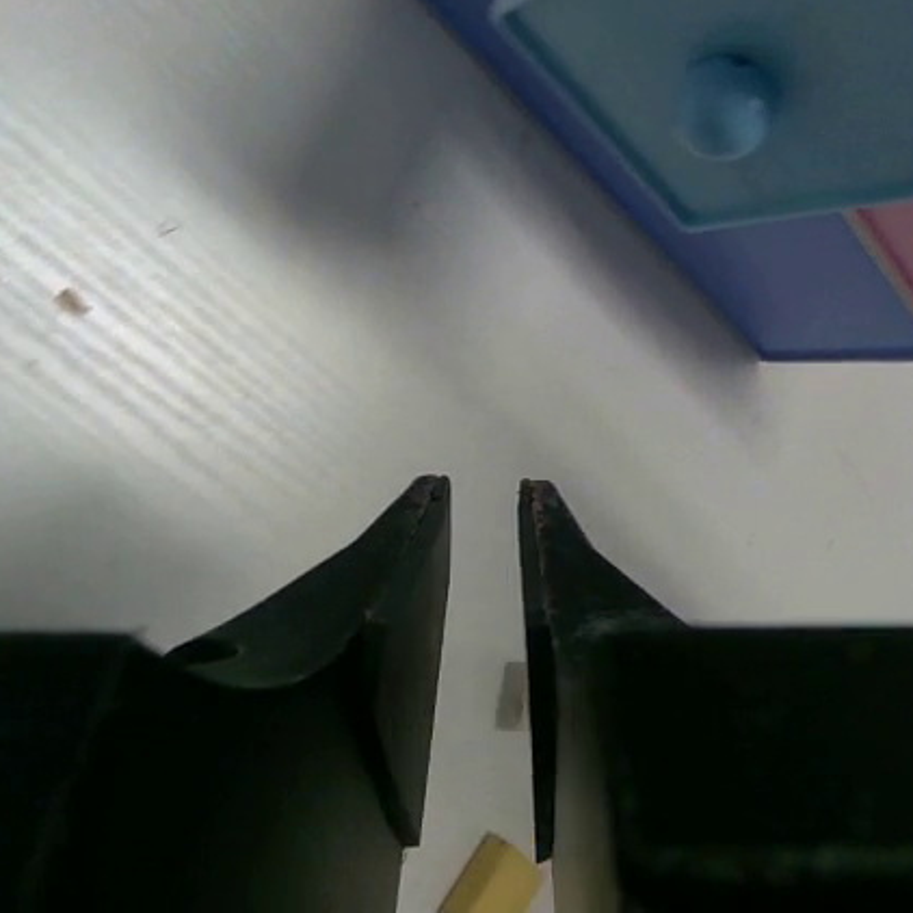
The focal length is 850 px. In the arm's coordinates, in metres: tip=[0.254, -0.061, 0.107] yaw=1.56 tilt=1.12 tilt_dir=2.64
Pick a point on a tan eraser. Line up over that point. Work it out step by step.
Tan eraser: at (494, 877)
Spot straight below the gripper: (236, 474)
Error right in the image ≈ 0.081 m
Error up in the image ≈ -0.128 m
Image right, in the arm's axes = (cos(yaw), sin(yaw)) = (cos(1.56), sin(1.56)) = (0.011, 1.000)
Image up, in the arm's axes = (-sin(yaw), cos(yaw)) = (-1.000, 0.011)
Move = error right × image right + error up × image up = 0.081 × (0.011, 1.000) + (-0.128) × (-1.000, 0.011) = (0.129, 0.080) m
Goal = tip + move = (0.254, -0.061) + (0.129, 0.080) = (0.383, 0.019) m
Distance to move = √(0.129² + 0.080²) = 0.152 m
Already lined up (within 0.02 m)? 0.152 ≥ 0.02, so no
